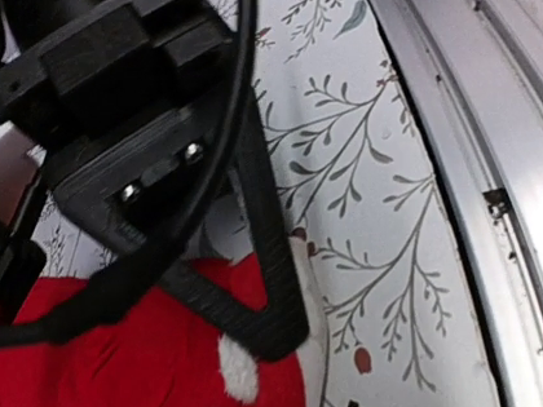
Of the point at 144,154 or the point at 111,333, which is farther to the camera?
the point at 111,333

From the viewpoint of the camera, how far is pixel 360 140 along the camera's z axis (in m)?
0.17

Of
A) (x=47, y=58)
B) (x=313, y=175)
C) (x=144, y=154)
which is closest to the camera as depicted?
(x=47, y=58)

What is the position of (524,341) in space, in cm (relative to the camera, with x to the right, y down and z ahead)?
(7.1, 3.9, 10.6)

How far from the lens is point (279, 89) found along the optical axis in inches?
8.04

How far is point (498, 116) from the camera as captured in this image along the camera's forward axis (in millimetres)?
139

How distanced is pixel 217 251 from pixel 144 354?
53 mm

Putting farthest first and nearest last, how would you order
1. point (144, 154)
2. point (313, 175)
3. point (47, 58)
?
point (313, 175) > point (144, 154) > point (47, 58)

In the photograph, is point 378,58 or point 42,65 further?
point 378,58

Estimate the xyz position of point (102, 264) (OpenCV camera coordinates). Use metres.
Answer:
(-0.088, 0.032, 0.218)

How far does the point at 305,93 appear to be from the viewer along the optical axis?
193mm

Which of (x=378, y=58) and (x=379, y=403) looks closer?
(x=379, y=403)

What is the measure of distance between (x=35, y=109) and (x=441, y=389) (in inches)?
5.32

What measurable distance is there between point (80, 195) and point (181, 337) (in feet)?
0.24

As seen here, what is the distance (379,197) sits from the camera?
0.15 meters

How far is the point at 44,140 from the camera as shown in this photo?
0.11 m

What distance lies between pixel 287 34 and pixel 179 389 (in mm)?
178

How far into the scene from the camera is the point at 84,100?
0.331 feet

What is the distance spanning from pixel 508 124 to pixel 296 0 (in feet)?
0.48

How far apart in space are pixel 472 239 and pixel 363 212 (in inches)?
1.57

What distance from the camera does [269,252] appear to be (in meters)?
0.12

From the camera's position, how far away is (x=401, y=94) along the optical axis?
165mm

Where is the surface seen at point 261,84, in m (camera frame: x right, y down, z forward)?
(-0.005, -0.059, 0.212)
